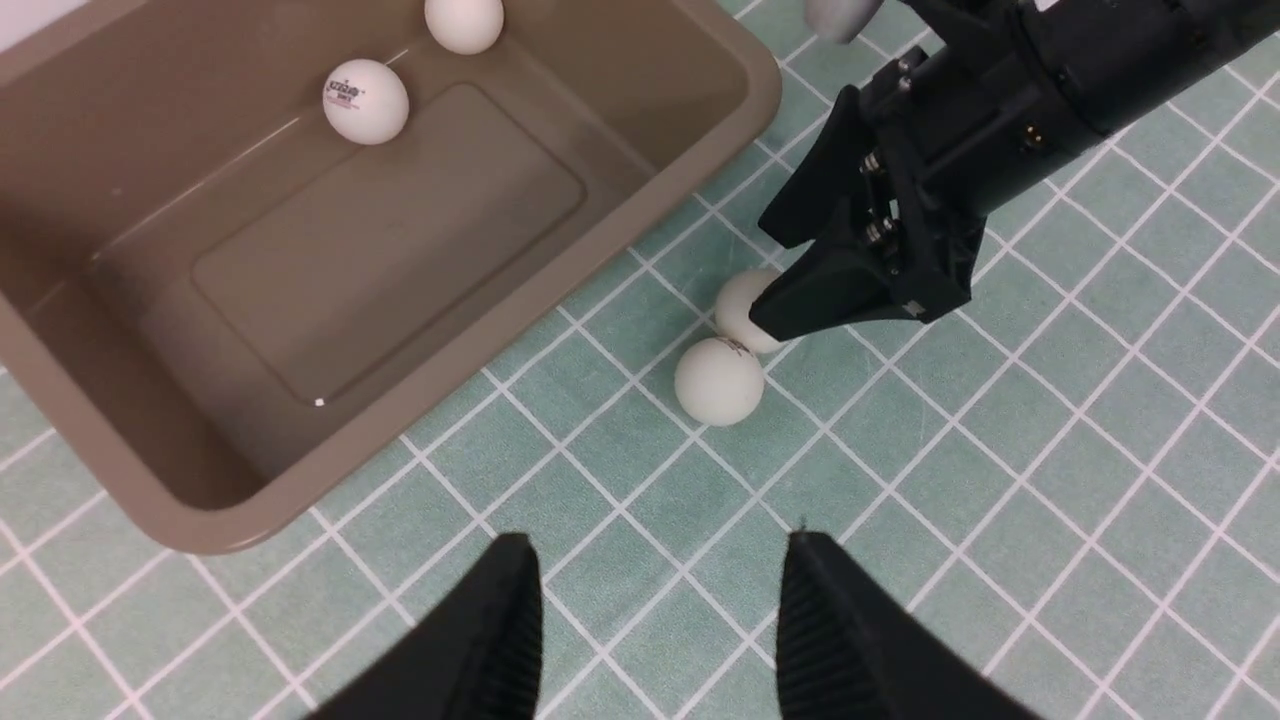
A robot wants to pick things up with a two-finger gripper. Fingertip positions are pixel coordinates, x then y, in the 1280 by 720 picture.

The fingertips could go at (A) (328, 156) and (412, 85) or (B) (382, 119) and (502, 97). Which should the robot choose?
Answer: A

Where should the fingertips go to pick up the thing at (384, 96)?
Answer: [[310, 134], [432, 107]]

